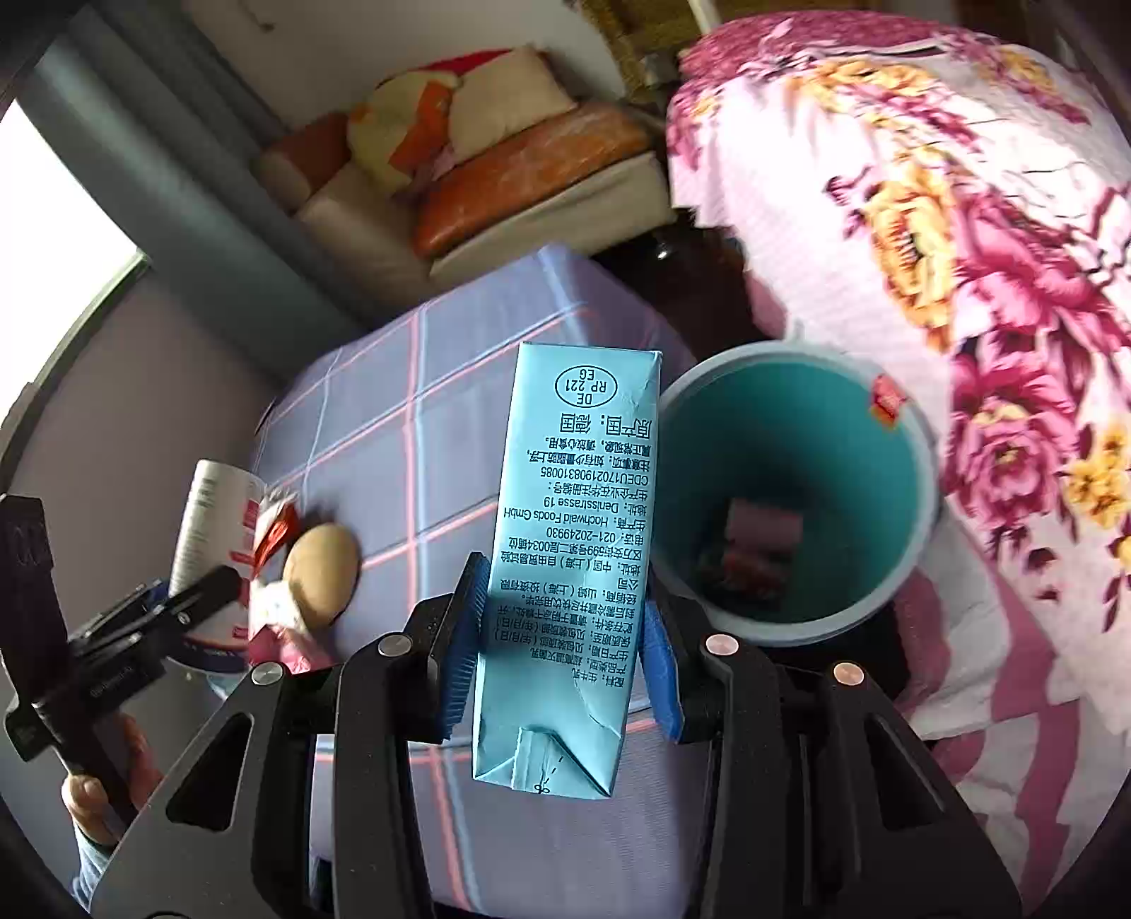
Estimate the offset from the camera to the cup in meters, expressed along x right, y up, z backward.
(-0.172, -0.041, -0.164)
